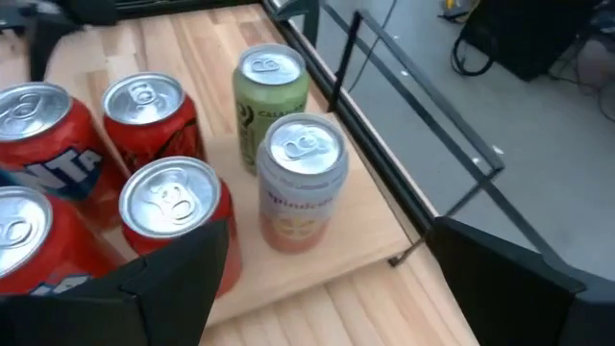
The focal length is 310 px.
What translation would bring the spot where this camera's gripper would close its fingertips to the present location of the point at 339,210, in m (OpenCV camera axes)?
(0.026, 0.018, 0.220)

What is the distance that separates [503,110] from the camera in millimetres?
1873

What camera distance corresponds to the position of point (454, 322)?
0.316 metres

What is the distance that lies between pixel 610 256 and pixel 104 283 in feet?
6.343

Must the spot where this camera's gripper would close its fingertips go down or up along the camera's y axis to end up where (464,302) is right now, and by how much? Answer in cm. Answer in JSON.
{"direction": "down", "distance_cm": 1.8}

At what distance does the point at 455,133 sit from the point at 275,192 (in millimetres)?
1747

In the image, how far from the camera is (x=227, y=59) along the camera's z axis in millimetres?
521

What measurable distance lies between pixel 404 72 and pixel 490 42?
2.005 feet

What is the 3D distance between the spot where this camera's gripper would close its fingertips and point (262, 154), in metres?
0.116

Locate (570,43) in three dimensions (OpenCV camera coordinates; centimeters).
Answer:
(156.3, -77.4, 181.3)

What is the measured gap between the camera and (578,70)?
204.1 centimetres

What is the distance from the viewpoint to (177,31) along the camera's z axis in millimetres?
551

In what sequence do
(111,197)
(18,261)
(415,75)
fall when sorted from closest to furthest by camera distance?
(18,261) < (415,75) < (111,197)

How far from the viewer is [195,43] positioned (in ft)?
1.756

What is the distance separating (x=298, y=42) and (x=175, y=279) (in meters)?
0.545

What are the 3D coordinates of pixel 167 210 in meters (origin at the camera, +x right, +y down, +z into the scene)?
(-0.076, 0.019, 0.173)

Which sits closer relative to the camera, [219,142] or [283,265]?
[283,265]

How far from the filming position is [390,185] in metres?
0.396

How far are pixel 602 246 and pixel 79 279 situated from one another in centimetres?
192.4

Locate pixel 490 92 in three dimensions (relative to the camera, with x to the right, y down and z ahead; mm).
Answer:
(1181, -524, 1961)

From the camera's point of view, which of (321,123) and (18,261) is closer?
(18,261)

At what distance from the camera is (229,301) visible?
265 mm

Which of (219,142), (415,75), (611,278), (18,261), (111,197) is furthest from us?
(611,278)

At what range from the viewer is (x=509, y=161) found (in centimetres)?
163.2

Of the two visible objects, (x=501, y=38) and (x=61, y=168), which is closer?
(x=61, y=168)

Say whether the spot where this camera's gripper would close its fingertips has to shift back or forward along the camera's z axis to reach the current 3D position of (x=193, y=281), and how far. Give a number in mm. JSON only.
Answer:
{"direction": "back", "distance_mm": 29}

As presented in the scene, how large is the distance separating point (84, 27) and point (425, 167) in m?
1.507
